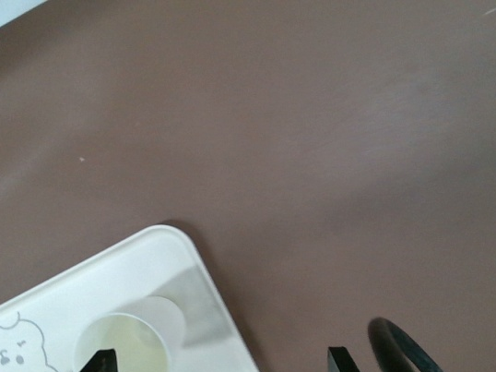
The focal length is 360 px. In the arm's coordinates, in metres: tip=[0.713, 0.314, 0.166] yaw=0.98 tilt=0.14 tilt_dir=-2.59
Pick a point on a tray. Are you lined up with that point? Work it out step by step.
Tray: at (50, 323)
Going straight down, the gripper lands at: (255, 276)
Offset right in the image ≈ -0.206 m
Offset up in the image ≈ -0.048 m
Image right, in the arm's axes = (cos(yaw), sin(yaw)) = (cos(0.98), sin(0.98)) = (0.557, 0.830)
Image up, in the arm's axes = (-sin(yaw), cos(yaw)) = (-0.830, 0.557)
Move = offset right × image right + offset up × image up = -0.206 × (0.557, 0.830) + (-0.048) × (-0.830, 0.557) = (-0.075, -0.198) m
Goal = tip + move = (0.713, 0.314) + (-0.075, -0.198) = (0.638, 0.116) m
Distance to move = √((-0.075)² + (-0.198)²) = 0.212 m
Lined up (within 0.02 m)? 0.212 ≥ 0.02, so no
